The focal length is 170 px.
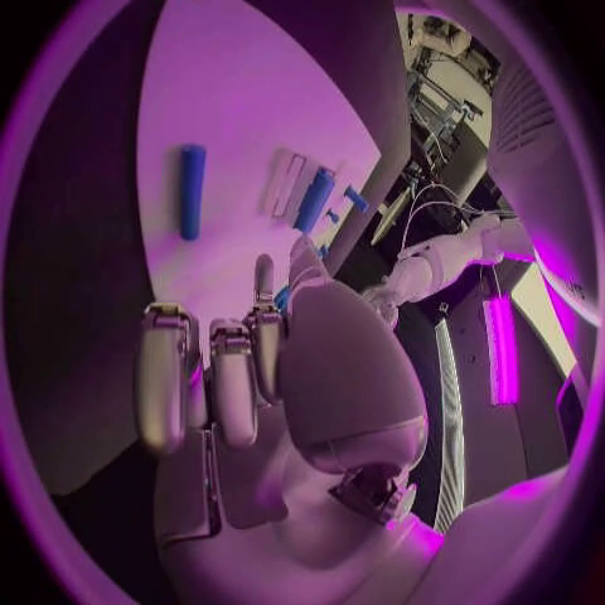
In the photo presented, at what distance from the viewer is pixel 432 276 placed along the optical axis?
12.62 inches

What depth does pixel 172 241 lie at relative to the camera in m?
0.098

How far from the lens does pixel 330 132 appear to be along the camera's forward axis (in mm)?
143

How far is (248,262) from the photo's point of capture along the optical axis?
0.648 feet

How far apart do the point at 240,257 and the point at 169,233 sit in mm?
88

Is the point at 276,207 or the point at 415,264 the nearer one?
the point at 276,207

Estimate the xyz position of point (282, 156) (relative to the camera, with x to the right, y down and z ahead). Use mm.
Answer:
(-13, -100, 125)

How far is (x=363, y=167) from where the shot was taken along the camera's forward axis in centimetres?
25.3

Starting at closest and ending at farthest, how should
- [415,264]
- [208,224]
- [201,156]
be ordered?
1. [201,156]
2. [208,224]
3. [415,264]

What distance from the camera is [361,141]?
0.192 meters

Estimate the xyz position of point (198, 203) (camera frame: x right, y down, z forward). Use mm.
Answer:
(-58, -46, 83)

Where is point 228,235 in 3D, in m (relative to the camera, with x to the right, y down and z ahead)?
(-0.063, -0.049, 0.142)

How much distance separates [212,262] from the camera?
147 millimetres

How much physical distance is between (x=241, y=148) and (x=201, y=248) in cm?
7.2

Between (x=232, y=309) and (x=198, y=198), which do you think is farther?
(x=232, y=309)

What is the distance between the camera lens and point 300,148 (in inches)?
5.22

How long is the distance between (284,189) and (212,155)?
7.3cm

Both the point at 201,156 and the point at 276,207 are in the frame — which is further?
the point at 276,207

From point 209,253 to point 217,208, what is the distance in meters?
0.037

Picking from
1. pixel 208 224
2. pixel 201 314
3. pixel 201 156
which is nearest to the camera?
pixel 201 156

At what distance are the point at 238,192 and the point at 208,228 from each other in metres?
0.034

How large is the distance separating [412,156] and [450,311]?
3106 millimetres

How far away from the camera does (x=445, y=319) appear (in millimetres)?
2494
